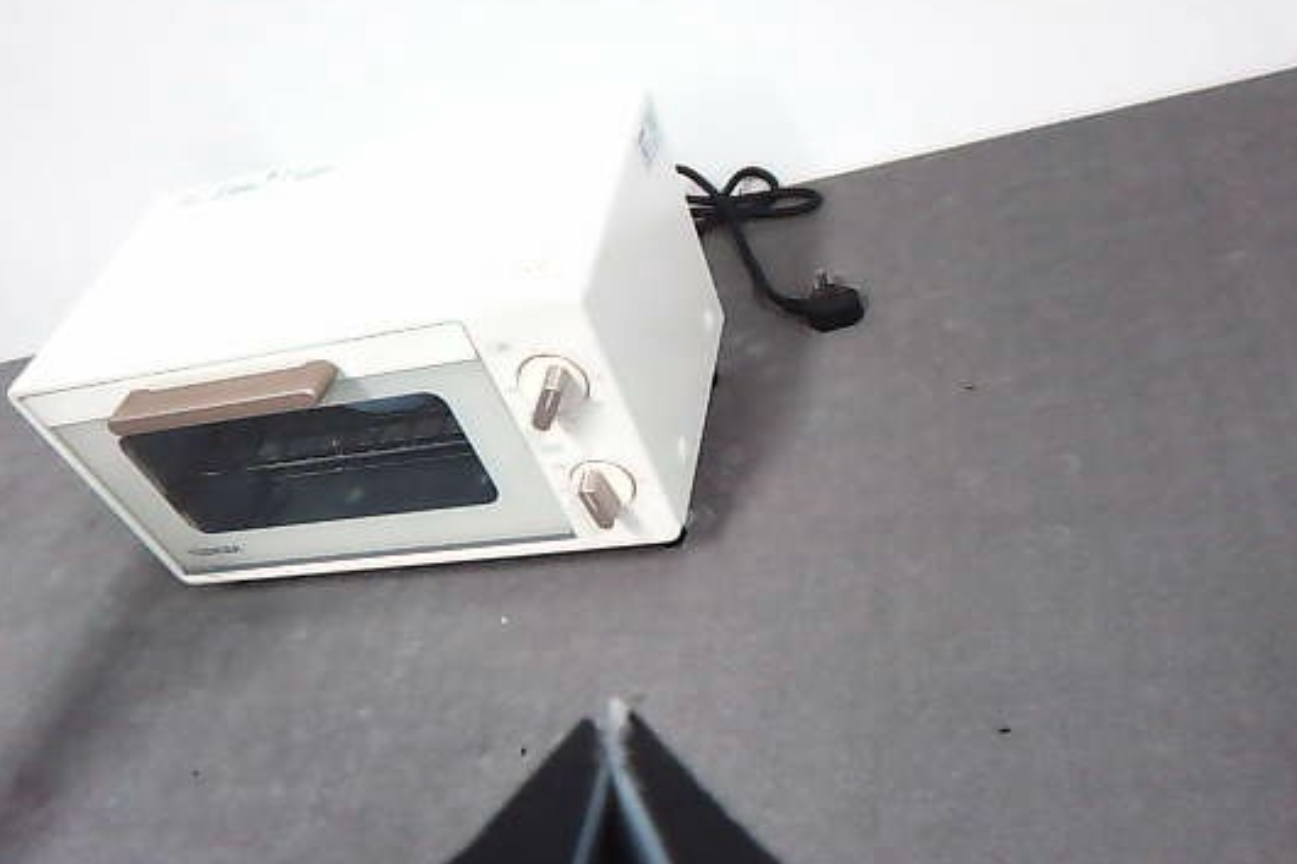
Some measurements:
> The oven — depth? Tell me briefly.
55.7 cm, roughly.
> Give your best guess for how wide the oven is. Tell me briefly.
25.1 cm
> The oven — real length? Tell me briefly.
42.5 cm, roughly.
